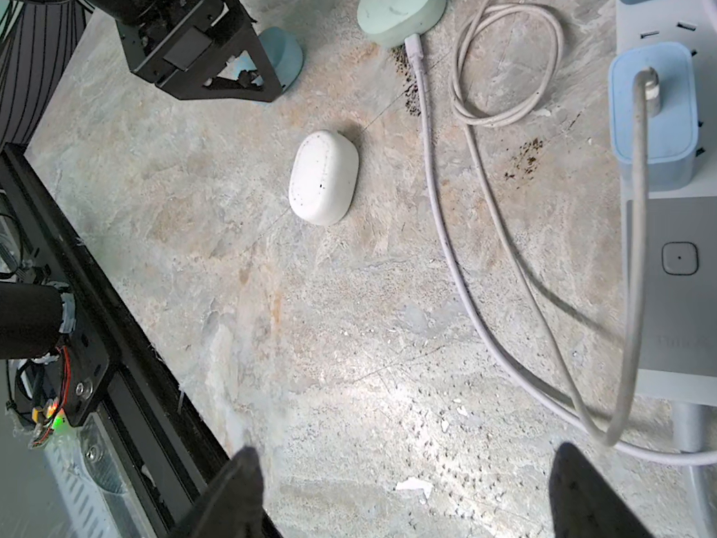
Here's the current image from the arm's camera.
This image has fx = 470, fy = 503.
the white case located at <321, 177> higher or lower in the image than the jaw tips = Higher.
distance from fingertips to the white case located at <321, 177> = 0.218 meters.
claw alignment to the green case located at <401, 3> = 0.001 meters right and 0.062 meters up.
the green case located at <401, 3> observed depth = 0.298 meters.
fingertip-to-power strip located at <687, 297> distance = 0.146 meters.
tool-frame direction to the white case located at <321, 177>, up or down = Down.
